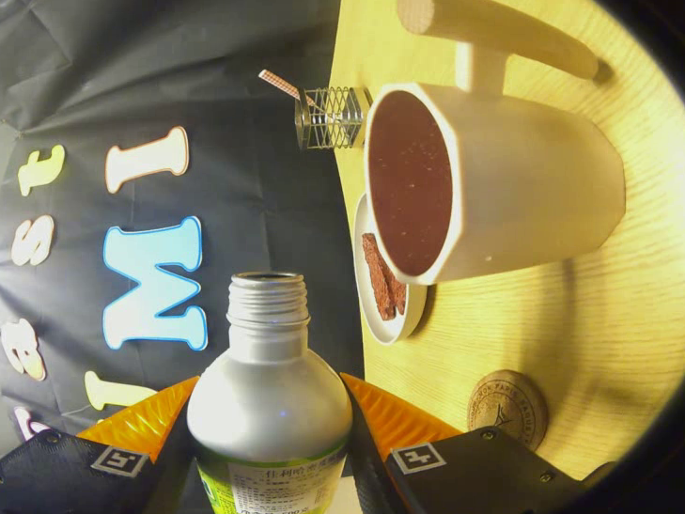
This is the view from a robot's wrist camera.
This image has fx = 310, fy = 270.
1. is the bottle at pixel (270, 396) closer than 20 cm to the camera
yes
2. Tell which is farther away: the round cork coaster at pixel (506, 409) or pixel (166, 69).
pixel (166, 69)
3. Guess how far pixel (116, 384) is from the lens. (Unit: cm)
50.9
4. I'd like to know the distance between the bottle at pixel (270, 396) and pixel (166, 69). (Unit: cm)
98.5
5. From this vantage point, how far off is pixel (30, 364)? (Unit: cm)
48.5
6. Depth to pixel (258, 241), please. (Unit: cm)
62.3
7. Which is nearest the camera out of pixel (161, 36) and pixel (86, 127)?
pixel (161, 36)
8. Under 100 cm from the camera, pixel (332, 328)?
yes
